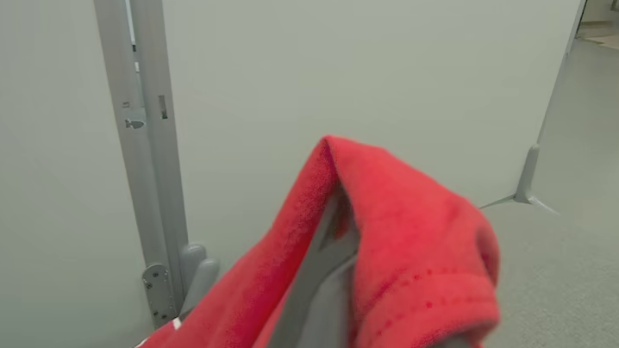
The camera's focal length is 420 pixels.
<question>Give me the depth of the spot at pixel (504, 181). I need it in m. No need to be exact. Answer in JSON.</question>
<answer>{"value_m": 1.14}</answer>
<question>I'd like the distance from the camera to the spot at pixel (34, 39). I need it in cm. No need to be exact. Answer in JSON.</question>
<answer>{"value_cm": 48}</answer>
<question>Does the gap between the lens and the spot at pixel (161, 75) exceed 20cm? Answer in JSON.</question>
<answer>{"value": true}</answer>
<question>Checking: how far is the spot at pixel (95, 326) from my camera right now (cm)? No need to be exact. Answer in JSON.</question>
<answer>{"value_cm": 69}</answer>
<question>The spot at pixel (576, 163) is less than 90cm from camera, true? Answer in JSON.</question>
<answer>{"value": false}</answer>
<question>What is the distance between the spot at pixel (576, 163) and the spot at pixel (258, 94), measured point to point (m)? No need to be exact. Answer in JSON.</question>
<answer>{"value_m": 1.55}</answer>
